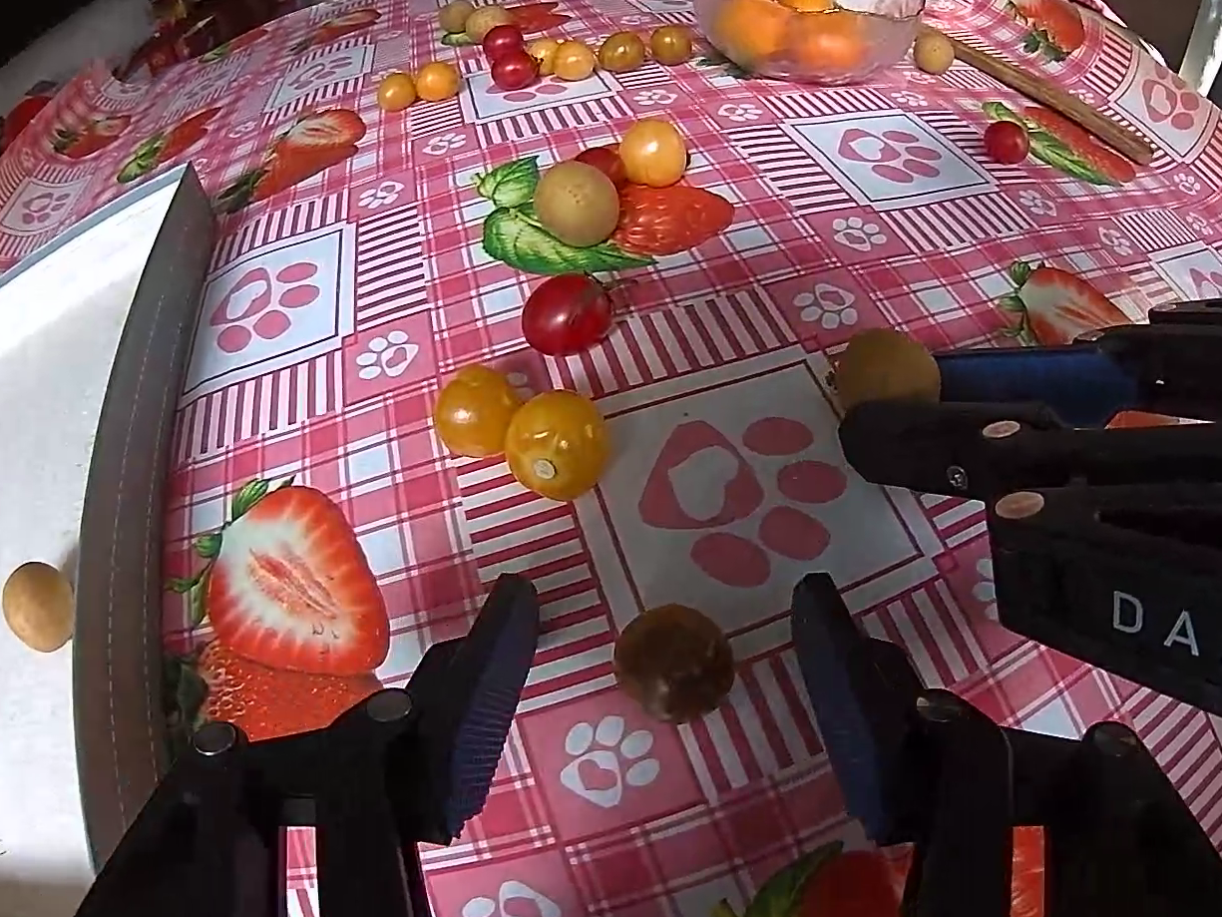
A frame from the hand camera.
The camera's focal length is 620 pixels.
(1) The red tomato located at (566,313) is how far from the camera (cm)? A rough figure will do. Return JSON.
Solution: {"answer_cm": 15}
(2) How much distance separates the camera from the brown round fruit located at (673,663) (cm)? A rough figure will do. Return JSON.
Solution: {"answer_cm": 10}
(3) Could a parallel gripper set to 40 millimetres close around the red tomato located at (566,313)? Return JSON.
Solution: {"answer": true}
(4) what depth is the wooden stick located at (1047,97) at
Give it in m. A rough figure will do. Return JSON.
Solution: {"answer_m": 0.27}
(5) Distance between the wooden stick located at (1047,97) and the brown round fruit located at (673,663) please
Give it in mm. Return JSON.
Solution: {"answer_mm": 363}
